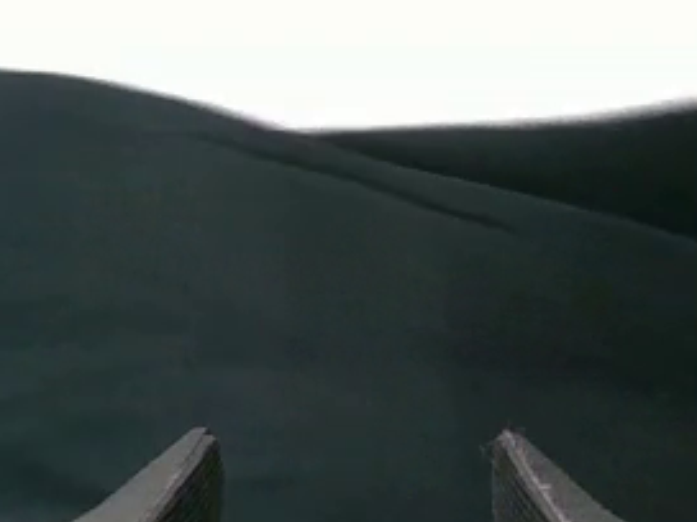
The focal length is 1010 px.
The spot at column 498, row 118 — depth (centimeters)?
22.6 cm
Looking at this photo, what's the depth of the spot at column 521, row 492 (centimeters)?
12.5 cm
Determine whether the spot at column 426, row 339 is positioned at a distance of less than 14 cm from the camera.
nope
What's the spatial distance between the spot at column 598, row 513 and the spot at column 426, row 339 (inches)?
4.8 in
